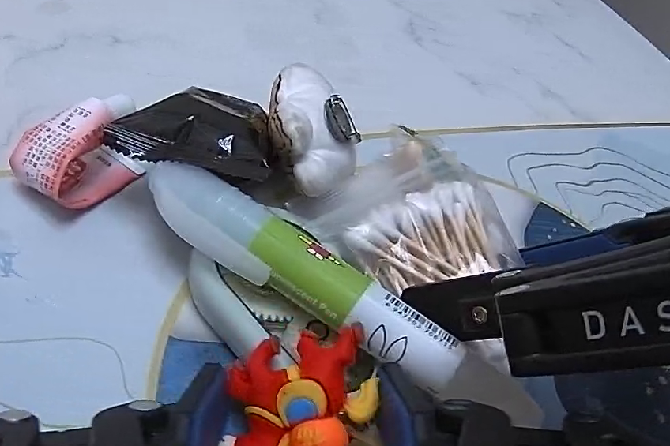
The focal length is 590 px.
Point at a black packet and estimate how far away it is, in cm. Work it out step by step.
Pixel: (216, 132)
Opposite edges: (129, 114), (269, 149)
Size in pixels = √((269 − 129)² + (149 − 114)²) = 144 px
Actual size ≈ 4.9 cm
Distance = focal length × actual size / size in pixels = 590 × 4.9 / 144 = 20.1 cm
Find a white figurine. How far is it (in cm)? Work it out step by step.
Pixel: (313, 129)
Opposite edges: (276, 77), (344, 179)
Size in pixels = √((344 − 276)² + (179 − 77)²) = 123 px
Actual size ≈ 4.6 cm
Distance = focal length × actual size / size in pixels = 590 × 4.6 / 123 = 22.1 cm
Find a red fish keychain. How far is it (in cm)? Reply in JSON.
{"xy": [295, 406], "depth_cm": 13.7}
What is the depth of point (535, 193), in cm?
27.8
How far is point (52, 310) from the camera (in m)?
0.18
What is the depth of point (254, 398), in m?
0.14
